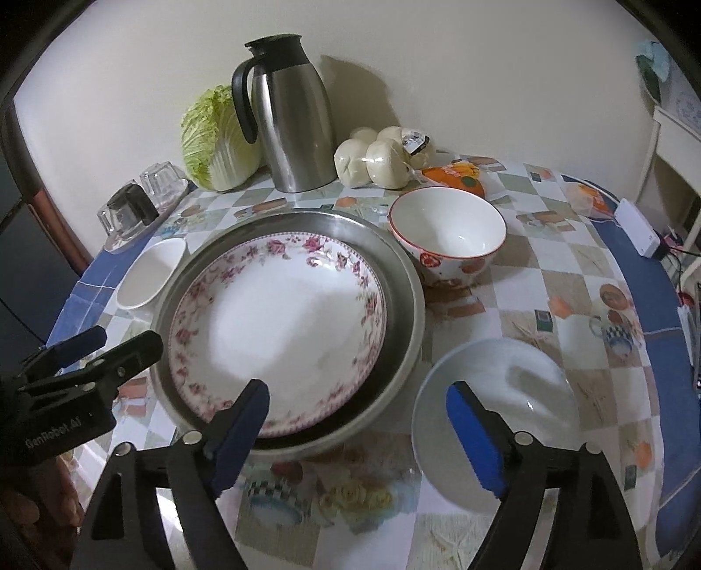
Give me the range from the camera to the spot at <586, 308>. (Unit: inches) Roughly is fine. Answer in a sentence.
The spot at <586, 308> is at a depth of 9 in.
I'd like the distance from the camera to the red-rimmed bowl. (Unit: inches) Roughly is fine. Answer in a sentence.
The red-rimmed bowl is at a depth of 11 in.
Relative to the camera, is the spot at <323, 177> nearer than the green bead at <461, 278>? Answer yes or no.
This photo doesn't show any green bead.
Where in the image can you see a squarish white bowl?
<151, 272>
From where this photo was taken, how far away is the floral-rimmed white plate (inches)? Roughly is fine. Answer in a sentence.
The camera sees the floral-rimmed white plate at a depth of 9 in.
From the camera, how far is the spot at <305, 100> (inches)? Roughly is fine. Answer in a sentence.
The photo places the spot at <305, 100> at a depth of 12 in.
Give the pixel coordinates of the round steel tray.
<405, 289>
